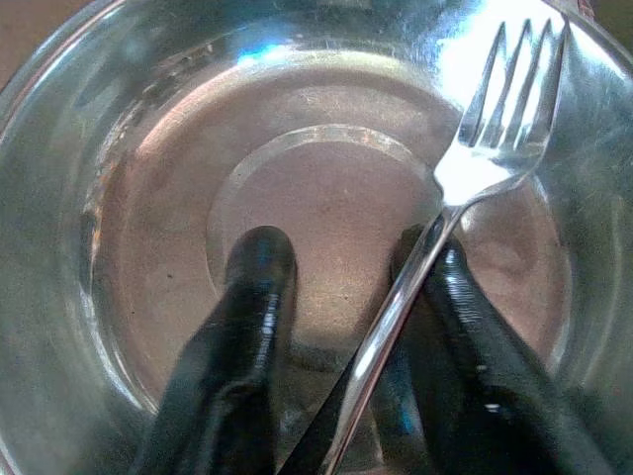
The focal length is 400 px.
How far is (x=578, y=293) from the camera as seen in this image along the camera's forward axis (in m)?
0.116

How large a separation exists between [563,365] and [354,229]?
0.226ft

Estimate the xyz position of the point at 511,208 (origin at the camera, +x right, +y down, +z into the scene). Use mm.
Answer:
(58, -9, 121)

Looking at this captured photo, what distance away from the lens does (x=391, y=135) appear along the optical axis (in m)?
0.129

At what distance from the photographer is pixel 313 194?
12.4 cm

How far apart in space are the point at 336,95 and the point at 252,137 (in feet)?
0.104

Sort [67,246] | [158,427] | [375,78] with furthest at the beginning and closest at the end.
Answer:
[375,78], [67,246], [158,427]

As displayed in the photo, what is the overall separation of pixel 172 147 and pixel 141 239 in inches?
1.24

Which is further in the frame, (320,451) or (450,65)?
(450,65)

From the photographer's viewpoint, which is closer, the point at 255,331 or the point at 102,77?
the point at 255,331

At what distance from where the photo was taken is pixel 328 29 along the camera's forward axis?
13.5 cm

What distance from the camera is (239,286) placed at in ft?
0.255

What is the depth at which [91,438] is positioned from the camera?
0.093 metres

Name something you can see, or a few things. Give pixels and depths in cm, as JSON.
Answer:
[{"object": "fork", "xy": [466, 168], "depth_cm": 12.1}]

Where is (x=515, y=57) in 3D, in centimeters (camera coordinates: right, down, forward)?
(5.8, -5.3, 11.7)

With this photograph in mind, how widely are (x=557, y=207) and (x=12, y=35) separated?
7.72 inches

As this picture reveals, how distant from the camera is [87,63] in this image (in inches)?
4.56

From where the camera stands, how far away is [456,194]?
117mm
